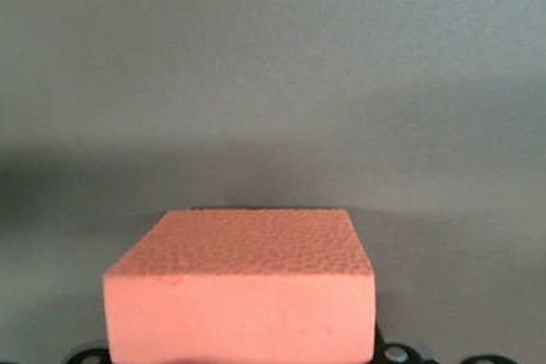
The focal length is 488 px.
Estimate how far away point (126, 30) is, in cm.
16.4
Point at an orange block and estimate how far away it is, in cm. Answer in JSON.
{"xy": [242, 300], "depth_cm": 10.7}
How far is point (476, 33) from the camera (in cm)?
16.0
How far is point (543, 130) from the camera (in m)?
0.16
